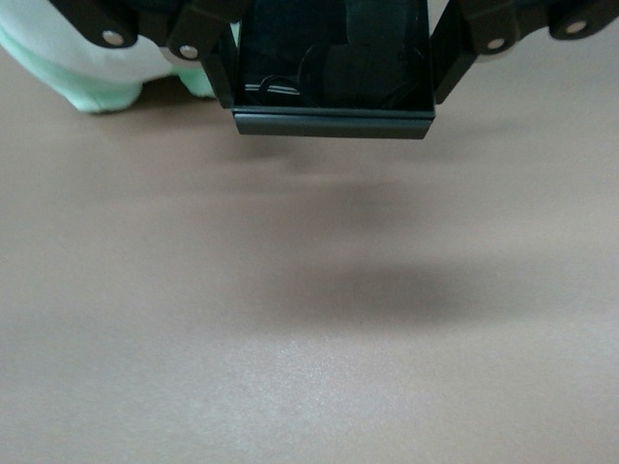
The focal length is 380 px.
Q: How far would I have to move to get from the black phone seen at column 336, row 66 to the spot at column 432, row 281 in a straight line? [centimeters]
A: Around 10.9 centimeters, point to point.
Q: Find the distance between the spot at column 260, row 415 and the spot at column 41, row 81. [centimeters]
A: Estimated: 22.1 centimeters.
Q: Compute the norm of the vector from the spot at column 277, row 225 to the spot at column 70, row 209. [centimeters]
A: Roughly 11.0 centimeters.
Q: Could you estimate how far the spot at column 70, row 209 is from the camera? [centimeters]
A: 19.5 centimeters from the camera.
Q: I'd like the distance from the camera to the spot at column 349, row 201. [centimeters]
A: Close to 19.4 centimeters.
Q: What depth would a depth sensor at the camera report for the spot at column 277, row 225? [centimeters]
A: 19.1 centimeters.
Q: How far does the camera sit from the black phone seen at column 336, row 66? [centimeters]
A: Roughly 13.5 centimeters.
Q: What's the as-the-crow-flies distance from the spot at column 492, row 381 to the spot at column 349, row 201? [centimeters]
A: Best guess: 10.7 centimeters.
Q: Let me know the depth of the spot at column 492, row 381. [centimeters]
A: Its depth is about 16.9 centimeters.
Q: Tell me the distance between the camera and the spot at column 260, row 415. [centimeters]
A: Estimated at 16.6 centimeters.
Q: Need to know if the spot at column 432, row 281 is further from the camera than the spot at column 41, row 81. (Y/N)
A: N
